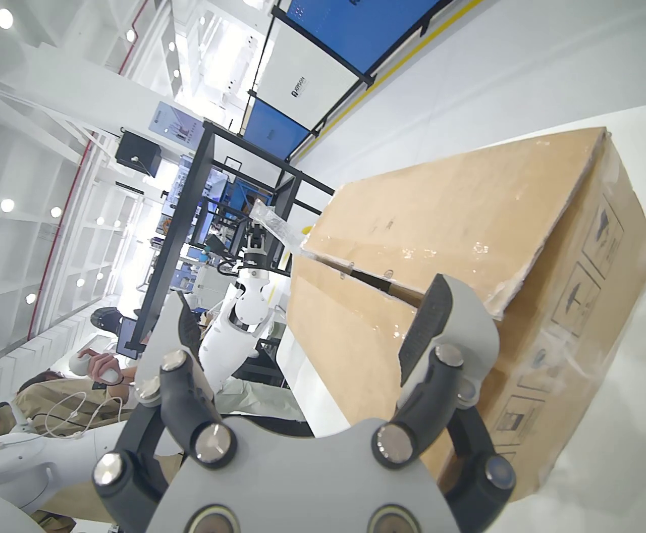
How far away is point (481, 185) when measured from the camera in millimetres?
155

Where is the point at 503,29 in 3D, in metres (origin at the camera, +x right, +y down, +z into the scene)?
(1.019, -1.340, 1.204)

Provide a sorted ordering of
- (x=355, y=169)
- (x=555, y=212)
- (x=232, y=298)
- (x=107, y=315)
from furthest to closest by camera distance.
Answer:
(x=355, y=169) → (x=107, y=315) → (x=232, y=298) → (x=555, y=212)

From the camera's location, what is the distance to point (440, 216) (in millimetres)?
172

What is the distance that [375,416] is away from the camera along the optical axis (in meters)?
0.17

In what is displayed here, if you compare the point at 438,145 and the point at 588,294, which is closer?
the point at 588,294

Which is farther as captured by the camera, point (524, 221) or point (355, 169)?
point (355, 169)

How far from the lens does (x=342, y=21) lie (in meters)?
2.06

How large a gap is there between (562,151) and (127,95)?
394.1 centimetres

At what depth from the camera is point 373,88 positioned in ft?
8.25

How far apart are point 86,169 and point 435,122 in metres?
5.61

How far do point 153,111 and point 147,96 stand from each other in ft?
0.56

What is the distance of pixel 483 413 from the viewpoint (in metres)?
0.13

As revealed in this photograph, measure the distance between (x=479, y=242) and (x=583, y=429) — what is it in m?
0.21

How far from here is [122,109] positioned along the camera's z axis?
2641 mm

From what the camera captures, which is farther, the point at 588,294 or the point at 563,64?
the point at 563,64

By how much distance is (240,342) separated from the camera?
1.773 ft

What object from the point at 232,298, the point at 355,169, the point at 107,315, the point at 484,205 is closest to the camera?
the point at 484,205

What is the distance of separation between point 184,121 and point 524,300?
369.1 cm

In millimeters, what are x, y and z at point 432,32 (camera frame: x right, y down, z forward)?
(908, -1918, 1820)

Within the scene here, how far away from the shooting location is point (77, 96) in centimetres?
249.6

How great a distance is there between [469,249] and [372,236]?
104 mm

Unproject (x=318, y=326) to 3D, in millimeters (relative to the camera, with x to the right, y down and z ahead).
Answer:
(-3, 69, 284)
